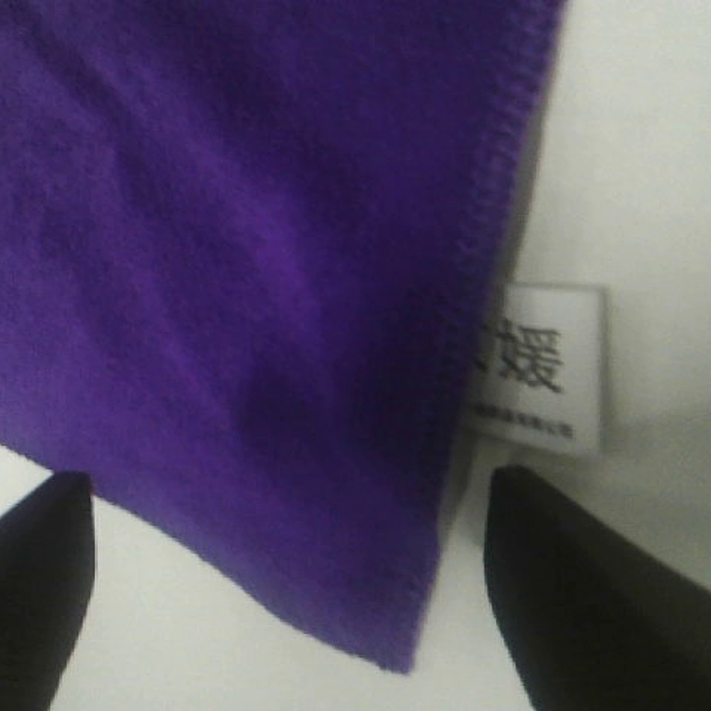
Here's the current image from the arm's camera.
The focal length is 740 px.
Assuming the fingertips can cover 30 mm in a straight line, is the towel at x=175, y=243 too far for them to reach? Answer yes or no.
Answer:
yes
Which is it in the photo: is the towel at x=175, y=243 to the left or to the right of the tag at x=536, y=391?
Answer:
left
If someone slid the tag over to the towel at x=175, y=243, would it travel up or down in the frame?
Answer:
up
